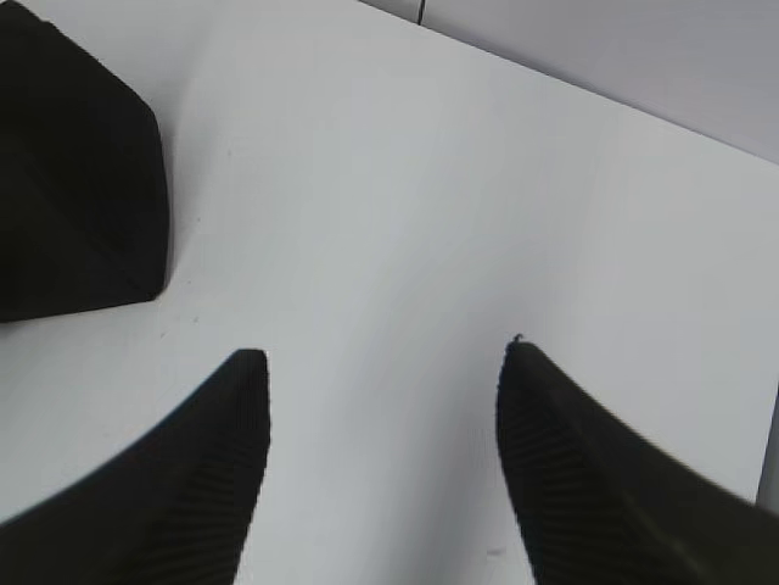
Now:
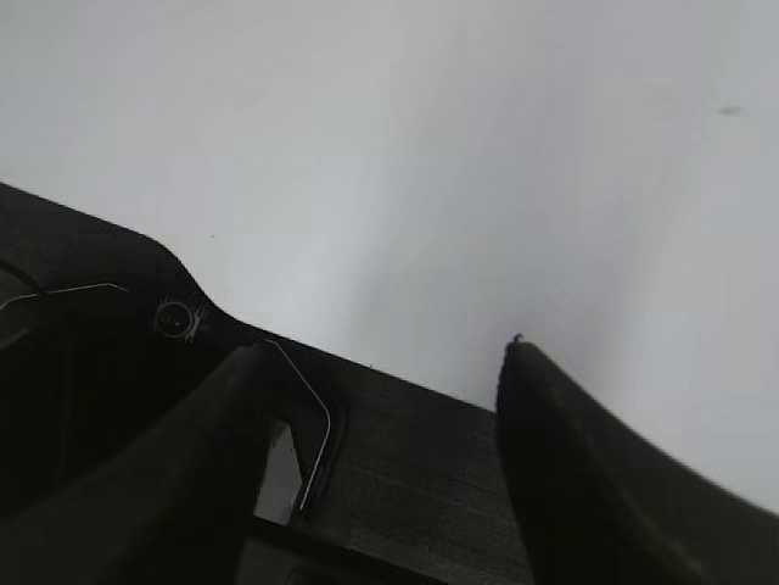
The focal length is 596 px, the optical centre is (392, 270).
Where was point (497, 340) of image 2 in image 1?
out of view
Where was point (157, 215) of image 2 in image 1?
out of view
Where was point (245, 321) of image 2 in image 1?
out of view
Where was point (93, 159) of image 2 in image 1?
out of view
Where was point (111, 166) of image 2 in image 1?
out of view
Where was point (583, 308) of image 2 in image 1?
out of view
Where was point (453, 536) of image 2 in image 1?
out of view
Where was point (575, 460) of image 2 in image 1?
on the gripper
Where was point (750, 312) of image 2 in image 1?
out of view
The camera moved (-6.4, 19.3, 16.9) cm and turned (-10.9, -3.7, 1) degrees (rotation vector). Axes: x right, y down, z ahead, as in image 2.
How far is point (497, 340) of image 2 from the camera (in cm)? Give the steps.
Same point in image 1: out of view, so can't triangulate
Estimated depth ≈ 29.1 cm
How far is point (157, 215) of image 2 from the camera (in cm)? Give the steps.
Same point in image 1: out of view, so can't triangulate
Estimated depth ≈ 29.4 cm
